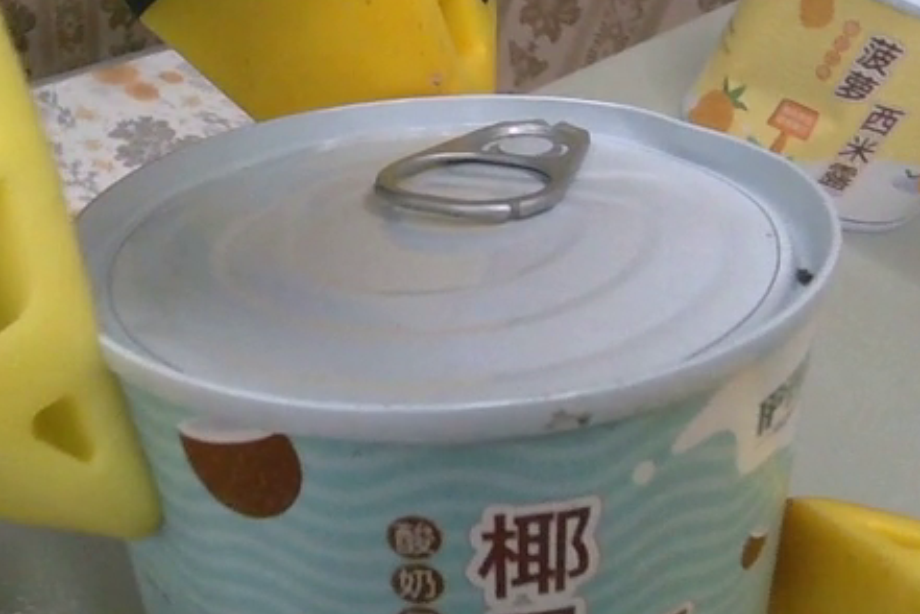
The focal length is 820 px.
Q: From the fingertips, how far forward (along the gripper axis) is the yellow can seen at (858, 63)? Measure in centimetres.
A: 12.8 centimetres
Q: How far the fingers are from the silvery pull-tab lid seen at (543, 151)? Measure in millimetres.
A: 50 millimetres
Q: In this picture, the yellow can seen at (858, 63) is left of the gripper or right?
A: right
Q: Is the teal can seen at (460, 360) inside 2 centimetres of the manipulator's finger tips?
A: no
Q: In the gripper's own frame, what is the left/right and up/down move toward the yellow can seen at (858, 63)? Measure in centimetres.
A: 12.6 centimetres to the right / 2.6 centimetres up
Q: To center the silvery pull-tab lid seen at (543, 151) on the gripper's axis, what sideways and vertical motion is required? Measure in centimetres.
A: 2.2 centimetres to the right / 4.0 centimetres up
